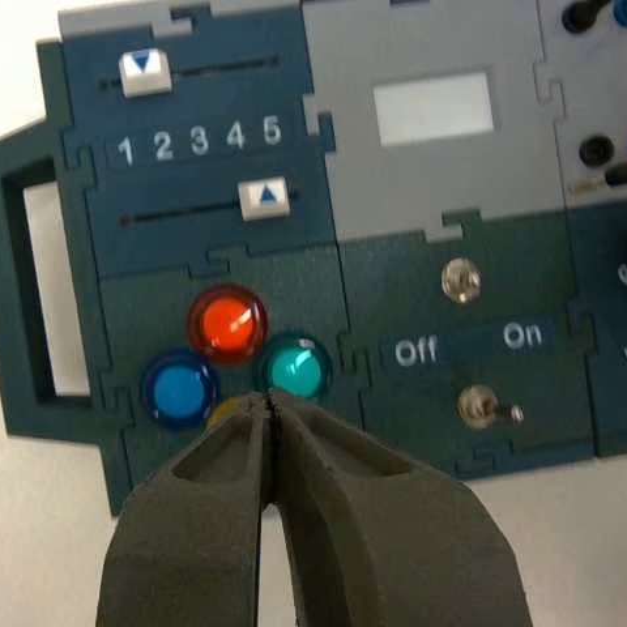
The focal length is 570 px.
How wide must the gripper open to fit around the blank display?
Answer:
The physical width of the blank display comes out to 2.5cm.
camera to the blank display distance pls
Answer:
The range from the camera to the blank display is 23.4cm.
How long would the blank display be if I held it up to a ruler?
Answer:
Lengthwise, the blank display comes in at around 4.9cm.
